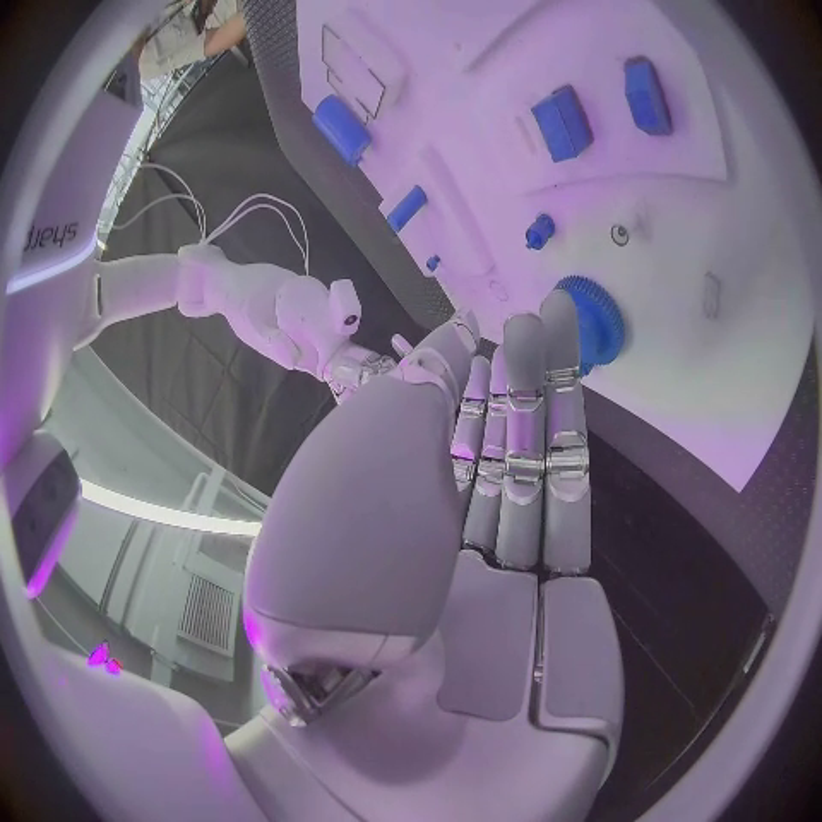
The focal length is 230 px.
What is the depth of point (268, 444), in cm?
117.3
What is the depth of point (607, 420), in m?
0.192
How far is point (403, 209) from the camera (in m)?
0.176
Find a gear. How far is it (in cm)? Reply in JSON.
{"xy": [596, 319], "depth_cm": 11.9}
